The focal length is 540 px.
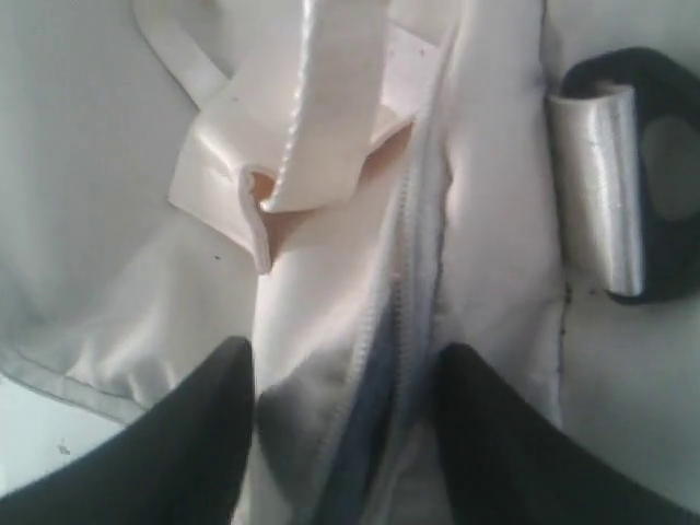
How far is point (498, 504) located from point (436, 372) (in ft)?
0.118

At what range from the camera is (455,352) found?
0.366 feet

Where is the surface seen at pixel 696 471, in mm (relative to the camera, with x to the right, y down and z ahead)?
(73, 49, 114)

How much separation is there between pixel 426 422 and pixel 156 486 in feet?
0.188

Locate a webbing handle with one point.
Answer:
(318, 98)

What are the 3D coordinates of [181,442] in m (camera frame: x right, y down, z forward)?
(-0.023, 0.028, 0.076)

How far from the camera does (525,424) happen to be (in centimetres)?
8.5

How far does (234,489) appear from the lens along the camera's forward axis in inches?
4.14

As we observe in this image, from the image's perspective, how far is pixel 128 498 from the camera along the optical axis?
6.2cm

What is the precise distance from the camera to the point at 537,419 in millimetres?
88

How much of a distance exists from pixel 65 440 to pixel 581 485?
50.3 centimetres

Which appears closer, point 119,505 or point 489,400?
point 119,505

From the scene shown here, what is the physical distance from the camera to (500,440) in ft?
0.270

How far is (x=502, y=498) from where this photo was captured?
8.0 centimetres

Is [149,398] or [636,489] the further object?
[149,398]

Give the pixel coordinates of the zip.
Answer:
(410, 252)

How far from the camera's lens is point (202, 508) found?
0.274 feet

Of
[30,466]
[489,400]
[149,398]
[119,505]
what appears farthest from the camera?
[30,466]

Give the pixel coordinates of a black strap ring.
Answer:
(656, 176)
